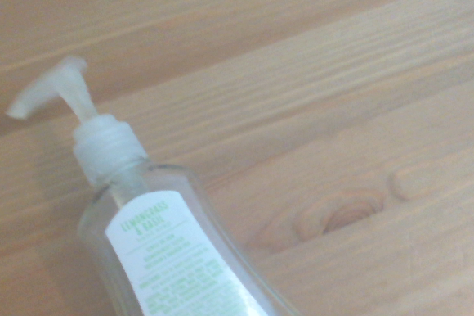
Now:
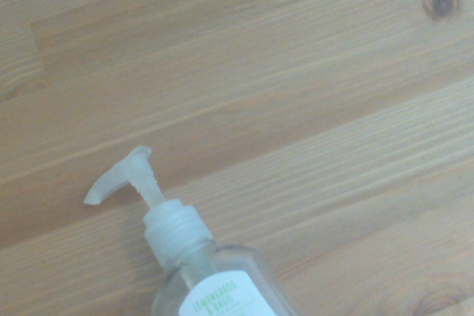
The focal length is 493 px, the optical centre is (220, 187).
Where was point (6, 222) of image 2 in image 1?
out of view
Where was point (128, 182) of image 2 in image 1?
[58, 95]
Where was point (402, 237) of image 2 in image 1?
[318, 153]
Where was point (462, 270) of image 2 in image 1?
[372, 183]
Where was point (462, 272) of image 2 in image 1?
[371, 185]
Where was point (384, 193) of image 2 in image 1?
[304, 114]
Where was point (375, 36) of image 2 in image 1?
out of view
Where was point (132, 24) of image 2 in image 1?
out of view
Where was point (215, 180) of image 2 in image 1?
[144, 99]
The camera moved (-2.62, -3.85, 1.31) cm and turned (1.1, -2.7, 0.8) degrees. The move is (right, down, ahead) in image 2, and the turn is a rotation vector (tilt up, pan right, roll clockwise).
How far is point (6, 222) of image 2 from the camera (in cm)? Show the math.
In image 1: out of view, so can't triangulate
Estimated depth ≈ 25.2 cm
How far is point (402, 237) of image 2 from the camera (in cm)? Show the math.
In image 1: (318, 153)
Lens distortion: small
Corrected for the turn = (318, 153) rotated by (-1.1, 2.7, -0.8) degrees = (342, 161)
Parallax in y = 161 - 237 = -76 px
Pixels from centre = 161 - 187 = -26 px
Depth = (focal length × move down - pixels from centre × move ahead) / parallax = (493 × (-3.85) - (-26) × 1.31) / (-76) = (-1898.05 - (-34.06)) / (-76) = -1863.99 / (-76) = 24.5 cm
